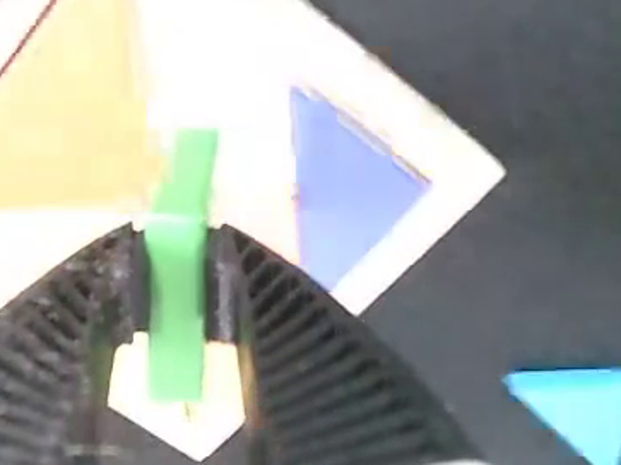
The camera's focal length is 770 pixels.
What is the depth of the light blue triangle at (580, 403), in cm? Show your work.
True span ≈ 2.6 cm
Edges: (556, 432), (613, 366)
Span in pixels = √((613 − 556)² + (432 − 366)²) = 87 px
Distance = focal length × true span ÷ span in pixels = 770 × 2.6 ÷ 87 = 23.0 cm
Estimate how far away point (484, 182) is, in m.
0.20
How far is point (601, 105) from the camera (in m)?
0.20
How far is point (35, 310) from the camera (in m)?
0.10
